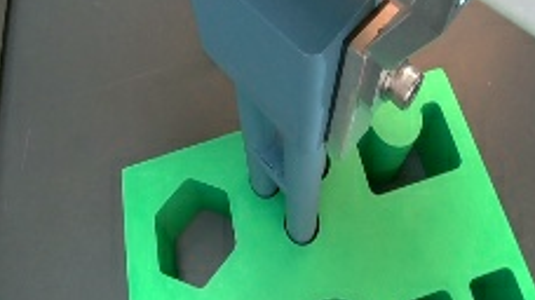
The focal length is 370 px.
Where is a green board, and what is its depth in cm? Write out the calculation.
Location: (439, 249)
Endpoints: (130, 278), (519, 252)
Apparent size = sqrt((519 - 130)^2 + (278 - 252)^2) = 390 px
Physical size: about 23.2 cm
Distance = focal length * physical size / apparent size = 370 * 23.2 / 390 = 22.0 cm
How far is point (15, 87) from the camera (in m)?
0.338
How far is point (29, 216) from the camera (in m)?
0.295
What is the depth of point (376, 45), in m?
0.109
